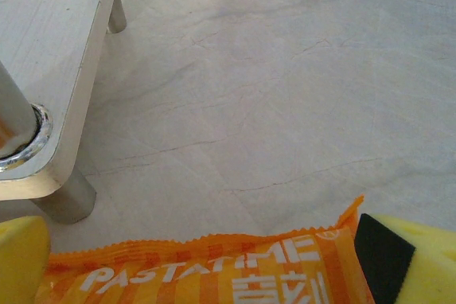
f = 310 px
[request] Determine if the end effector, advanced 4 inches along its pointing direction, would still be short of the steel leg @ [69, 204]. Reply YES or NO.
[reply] NO
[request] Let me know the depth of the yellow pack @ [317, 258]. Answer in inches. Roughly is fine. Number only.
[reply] 4
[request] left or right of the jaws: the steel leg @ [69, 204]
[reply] left
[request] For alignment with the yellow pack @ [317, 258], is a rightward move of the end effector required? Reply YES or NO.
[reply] YES
